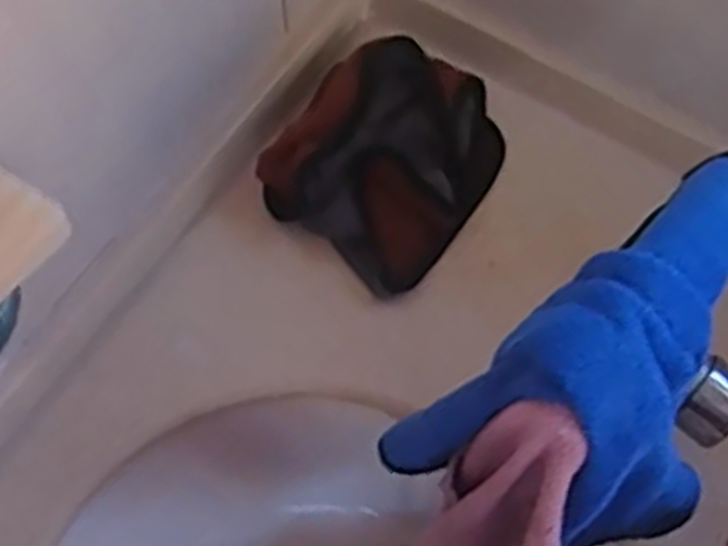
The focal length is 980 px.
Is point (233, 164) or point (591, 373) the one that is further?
point (233, 164)

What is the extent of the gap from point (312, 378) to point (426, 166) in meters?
0.159

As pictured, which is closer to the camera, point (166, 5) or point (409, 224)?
point (166, 5)

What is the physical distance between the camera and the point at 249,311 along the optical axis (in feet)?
2.061

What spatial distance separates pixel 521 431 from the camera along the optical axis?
330 millimetres

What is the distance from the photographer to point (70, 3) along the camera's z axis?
457 millimetres

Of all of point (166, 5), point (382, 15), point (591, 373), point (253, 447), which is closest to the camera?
point (591, 373)

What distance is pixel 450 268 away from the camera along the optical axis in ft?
2.099

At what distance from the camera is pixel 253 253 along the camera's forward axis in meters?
0.639

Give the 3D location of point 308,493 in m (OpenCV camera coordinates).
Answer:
(-0.039, 0.156, 0.687)

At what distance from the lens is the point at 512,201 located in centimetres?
66.0

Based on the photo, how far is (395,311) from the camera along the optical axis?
629mm

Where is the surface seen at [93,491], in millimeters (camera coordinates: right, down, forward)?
(-165, 134, 591)

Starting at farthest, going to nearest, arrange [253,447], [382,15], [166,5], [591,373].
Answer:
[382,15], [253,447], [166,5], [591,373]

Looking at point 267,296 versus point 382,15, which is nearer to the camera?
point 267,296

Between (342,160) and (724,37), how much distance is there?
0.242 meters

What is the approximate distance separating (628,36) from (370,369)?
26.6cm

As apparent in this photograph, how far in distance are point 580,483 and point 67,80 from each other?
12.33 inches

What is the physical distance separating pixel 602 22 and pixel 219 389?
33.4cm

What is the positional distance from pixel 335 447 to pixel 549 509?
0.348 meters

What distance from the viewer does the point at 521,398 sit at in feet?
1.074

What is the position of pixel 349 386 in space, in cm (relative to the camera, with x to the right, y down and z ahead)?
(-0.9, 7.3, 62.4)

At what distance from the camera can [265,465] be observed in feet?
2.174
